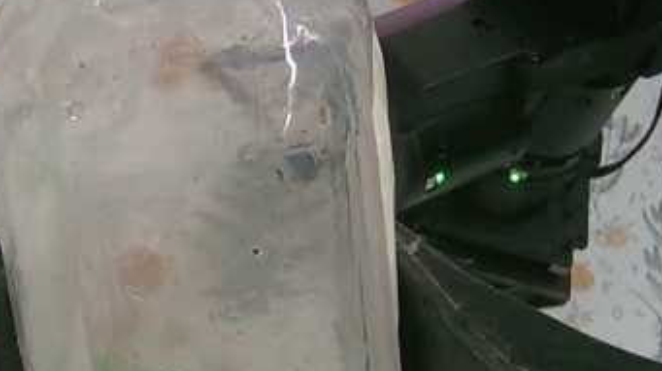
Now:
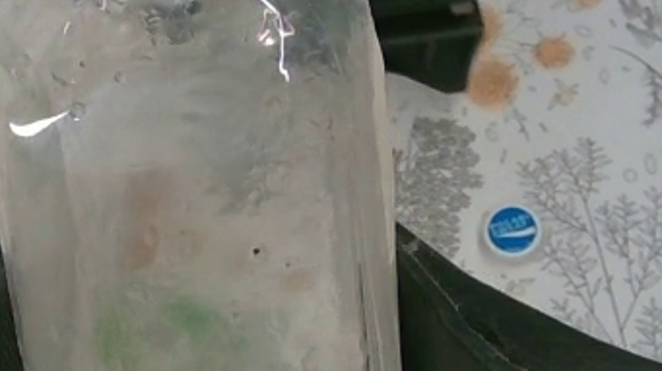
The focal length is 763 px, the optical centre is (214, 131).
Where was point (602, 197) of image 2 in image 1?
out of view
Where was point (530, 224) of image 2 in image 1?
out of view
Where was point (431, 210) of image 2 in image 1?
out of view
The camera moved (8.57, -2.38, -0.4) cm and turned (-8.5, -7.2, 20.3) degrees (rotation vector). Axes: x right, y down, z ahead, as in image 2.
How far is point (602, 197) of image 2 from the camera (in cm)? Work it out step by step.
Match in image 1: out of view, so can't triangulate
Depth ≈ 39.2 cm
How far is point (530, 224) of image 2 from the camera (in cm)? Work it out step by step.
Match in image 1: out of view, so can't triangulate
Depth ≈ 39.0 cm
